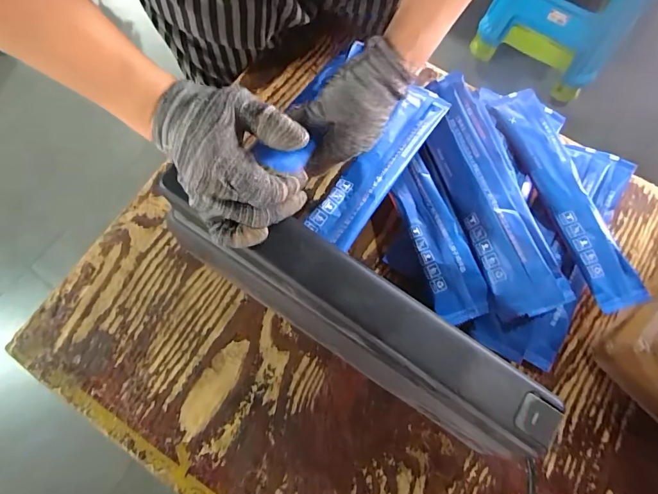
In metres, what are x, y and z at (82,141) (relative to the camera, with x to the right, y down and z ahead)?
(-0.697, -0.298, 1.106)

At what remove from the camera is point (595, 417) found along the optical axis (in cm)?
42.1

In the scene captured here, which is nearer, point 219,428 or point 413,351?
point 413,351

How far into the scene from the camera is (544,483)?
0.404 metres

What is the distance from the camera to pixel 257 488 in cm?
40.2

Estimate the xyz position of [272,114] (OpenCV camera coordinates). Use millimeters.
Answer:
(-39, -92, 273)

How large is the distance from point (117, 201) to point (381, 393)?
1002 millimetres

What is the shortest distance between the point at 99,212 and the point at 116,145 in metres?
0.205

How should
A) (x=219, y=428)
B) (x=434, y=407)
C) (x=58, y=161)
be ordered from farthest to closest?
(x=58, y=161), (x=219, y=428), (x=434, y=407)

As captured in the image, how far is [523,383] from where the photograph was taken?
0.300m

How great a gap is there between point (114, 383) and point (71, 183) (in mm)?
866

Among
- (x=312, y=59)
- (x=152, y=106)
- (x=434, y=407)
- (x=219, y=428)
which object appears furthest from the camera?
(x=312, y=59)

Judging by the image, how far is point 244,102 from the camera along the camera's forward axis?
10.83 inches

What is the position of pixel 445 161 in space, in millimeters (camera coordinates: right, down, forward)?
(138, -101, 465)

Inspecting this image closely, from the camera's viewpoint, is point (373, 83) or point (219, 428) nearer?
point (373, 83)

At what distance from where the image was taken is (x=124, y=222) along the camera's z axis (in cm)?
47.9

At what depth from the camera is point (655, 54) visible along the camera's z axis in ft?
5.307

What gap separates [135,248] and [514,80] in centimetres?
139.9

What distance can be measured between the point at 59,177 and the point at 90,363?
87.2 cm

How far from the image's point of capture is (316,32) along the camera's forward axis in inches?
21.22

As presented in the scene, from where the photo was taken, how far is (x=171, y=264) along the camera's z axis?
0.466m

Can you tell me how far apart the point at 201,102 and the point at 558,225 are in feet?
1.297

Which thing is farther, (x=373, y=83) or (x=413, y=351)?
(x=373, y=83)
